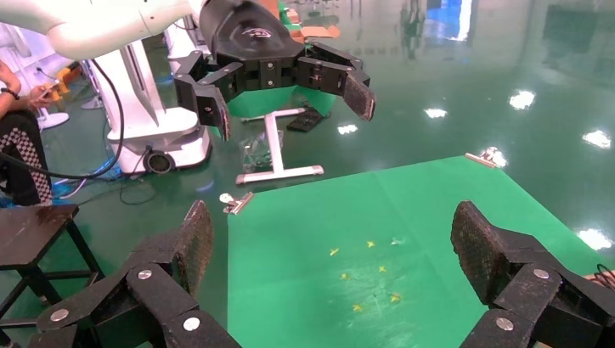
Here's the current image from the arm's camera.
Depth to the black stool at pixel (x=13, y=235), please.

The camera's distance to the black stool at pixel (x=13, y=235) comes out to 1.21 m.

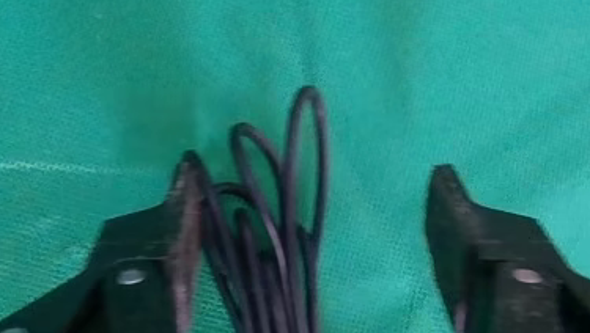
Depth to the spot at pixel (x=307, y=112), please.

The camera's distance to the spot at pixel (x=307, y=112) comes out to 0.20 m.

